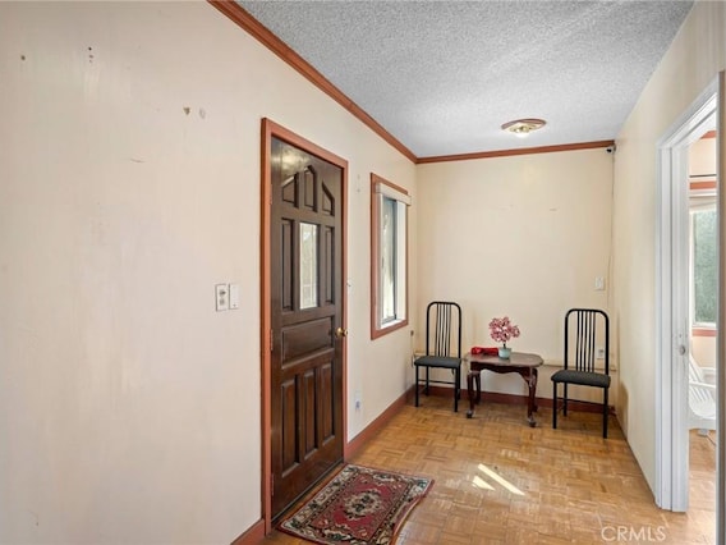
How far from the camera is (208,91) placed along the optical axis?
184 centimetres

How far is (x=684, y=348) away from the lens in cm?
246

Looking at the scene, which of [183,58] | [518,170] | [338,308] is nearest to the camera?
[183,58]

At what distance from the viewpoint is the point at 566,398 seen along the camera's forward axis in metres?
4.10

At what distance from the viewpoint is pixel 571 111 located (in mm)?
3396

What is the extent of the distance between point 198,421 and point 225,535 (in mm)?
570

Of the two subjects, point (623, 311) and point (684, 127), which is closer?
point (684, 127)

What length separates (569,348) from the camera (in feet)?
14.3

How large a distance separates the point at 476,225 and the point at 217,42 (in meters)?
3.32

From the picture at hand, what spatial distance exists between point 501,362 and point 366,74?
2.63 m

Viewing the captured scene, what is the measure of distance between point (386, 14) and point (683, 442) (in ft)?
8.68

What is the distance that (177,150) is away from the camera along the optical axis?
167cm

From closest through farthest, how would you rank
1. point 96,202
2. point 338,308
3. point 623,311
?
1. point 96,202
2. point 338,308
3. point 623,311

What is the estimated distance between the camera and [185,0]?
1.71m

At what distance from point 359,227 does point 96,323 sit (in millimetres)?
2259

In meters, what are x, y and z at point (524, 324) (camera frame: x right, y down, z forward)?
(1.57, 0.50, 4.50)

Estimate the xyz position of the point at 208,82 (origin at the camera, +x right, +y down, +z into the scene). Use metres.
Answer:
(-0.63, -0.78, 1.84)

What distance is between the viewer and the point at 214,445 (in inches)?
73.9

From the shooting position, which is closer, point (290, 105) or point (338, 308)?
point (290, 105)

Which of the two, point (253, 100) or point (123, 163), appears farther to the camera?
point (253, 100)

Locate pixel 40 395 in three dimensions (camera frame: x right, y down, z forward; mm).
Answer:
(-876, 334, 1201)

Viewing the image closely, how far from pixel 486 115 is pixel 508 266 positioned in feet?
5.43

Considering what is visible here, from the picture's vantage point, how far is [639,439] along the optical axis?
307 cm
